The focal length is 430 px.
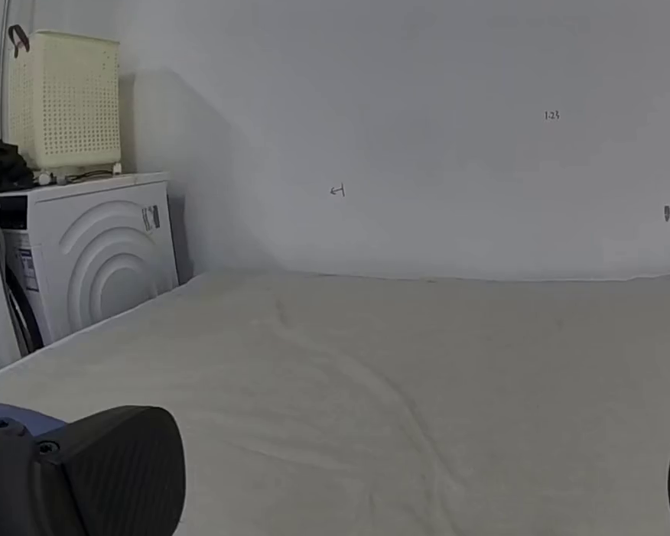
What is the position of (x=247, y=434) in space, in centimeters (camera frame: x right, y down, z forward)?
(-12.8, 23.4, 58.9)

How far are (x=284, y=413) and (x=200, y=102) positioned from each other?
1.222 meters

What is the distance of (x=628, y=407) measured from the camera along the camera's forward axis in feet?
1.648

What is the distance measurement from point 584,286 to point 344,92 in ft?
2.905

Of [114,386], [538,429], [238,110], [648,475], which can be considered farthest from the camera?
[238,110]

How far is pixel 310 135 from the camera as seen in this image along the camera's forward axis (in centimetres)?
132.5

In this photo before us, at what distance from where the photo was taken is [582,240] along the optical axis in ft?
3.550

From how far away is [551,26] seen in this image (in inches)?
37.77

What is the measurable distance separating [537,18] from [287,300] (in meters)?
1.022

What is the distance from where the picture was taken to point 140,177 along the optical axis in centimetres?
131.7

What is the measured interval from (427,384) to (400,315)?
30.2 cm

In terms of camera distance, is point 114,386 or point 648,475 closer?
point 648,475

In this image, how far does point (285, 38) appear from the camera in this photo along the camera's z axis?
127.5 centimetres

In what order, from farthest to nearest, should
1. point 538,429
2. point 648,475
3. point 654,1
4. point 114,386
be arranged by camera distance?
point 654,1, point 114,386, point 538,429, point 648,475

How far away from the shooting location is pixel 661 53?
2.793ft

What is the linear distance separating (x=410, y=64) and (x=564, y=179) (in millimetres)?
555

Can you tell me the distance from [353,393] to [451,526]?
293mm

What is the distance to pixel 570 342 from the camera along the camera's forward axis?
72.2cm

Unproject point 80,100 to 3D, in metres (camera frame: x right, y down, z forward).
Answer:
(-0.905, -0.526, 1.293)

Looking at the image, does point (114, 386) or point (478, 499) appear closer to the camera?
point (478, 499)

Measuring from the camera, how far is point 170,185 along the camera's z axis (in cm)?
160.6

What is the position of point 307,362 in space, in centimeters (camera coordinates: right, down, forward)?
(-5.3, 17.0, 78.0)

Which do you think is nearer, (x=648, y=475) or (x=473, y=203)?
(x=648, y=475)
